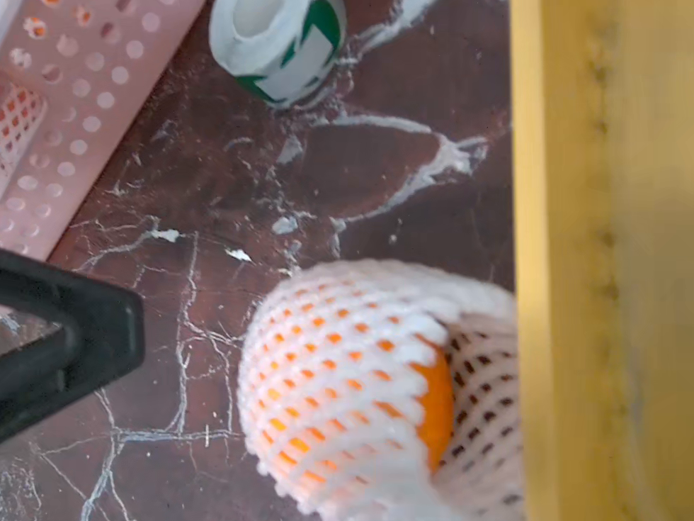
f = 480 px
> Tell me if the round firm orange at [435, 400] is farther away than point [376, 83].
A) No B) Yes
A
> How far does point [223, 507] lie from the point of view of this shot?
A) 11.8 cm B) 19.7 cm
B
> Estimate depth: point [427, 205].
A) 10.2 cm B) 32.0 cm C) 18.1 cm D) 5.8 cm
C
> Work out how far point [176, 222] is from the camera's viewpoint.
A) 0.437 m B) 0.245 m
B
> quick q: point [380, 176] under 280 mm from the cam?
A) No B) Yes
B
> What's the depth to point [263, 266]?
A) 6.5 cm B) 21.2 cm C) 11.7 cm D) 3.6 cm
B
